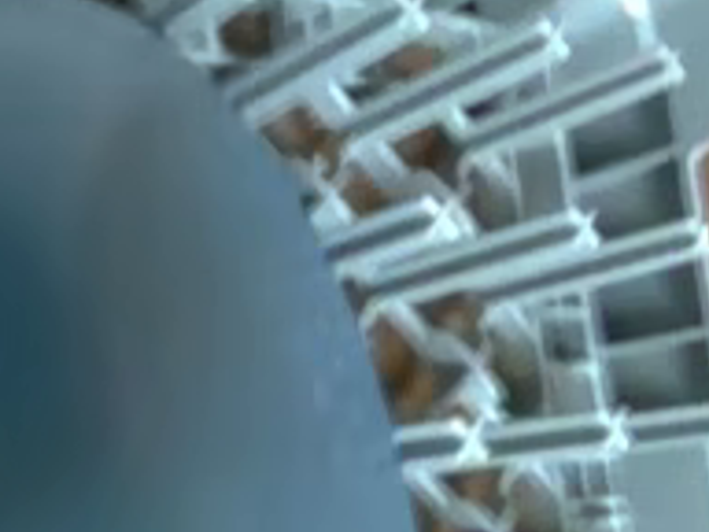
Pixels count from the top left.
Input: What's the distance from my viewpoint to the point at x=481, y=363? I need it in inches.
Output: 15.5 inches.
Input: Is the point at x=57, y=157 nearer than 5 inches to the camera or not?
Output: No.
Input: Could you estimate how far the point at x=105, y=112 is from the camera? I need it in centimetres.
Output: 18.2 centimetres.
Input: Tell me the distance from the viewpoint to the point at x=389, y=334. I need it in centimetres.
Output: 38.3 centimetres.
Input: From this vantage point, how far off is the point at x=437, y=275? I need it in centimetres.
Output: 37.0 centimetres.
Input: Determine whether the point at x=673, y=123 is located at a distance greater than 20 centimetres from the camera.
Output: Yes.
